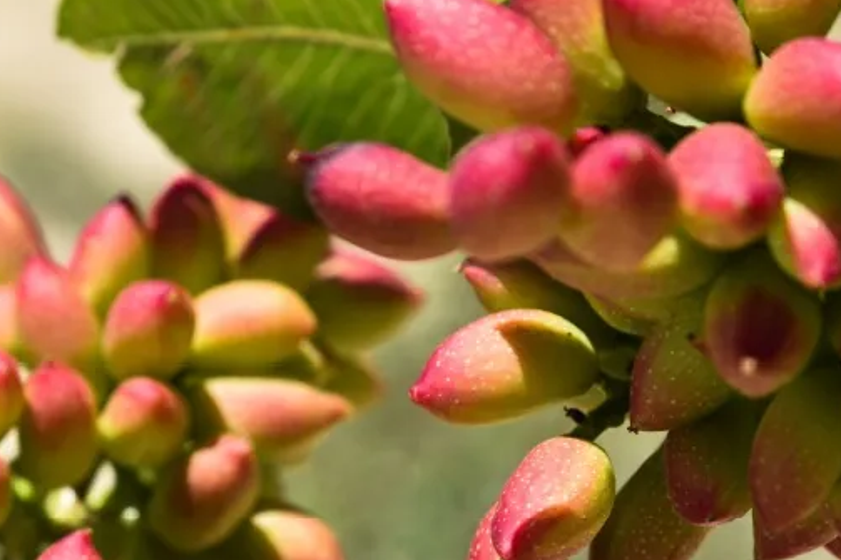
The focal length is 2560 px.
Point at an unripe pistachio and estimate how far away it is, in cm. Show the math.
Location: (505, 368)
Edge pixels: (407, 393), (594, 348)
Span in pixels = √((594 − 407)² + (393 − 348)²) = 192 px
True span ≈ 1.9 cm
Distance = focal length × true span ÷ span in pixels = 2560 × 1.9 ÷ 192 = 25.3 cm
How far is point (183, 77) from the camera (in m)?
0.320
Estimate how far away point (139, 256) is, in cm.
32.8
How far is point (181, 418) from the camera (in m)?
0.315
